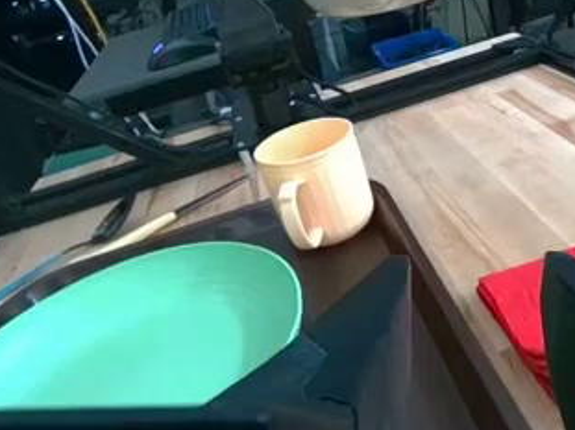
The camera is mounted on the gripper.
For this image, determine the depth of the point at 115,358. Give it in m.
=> 0.488 meters.
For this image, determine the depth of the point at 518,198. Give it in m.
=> 0.495 meters.
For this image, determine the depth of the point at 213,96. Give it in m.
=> 1.083 meters.
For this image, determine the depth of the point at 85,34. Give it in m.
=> 3.802 meters.
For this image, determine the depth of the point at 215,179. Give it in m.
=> 0.746 meters.
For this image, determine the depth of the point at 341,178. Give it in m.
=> 0.491 meters.
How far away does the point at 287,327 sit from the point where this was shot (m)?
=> 0.403 meters.
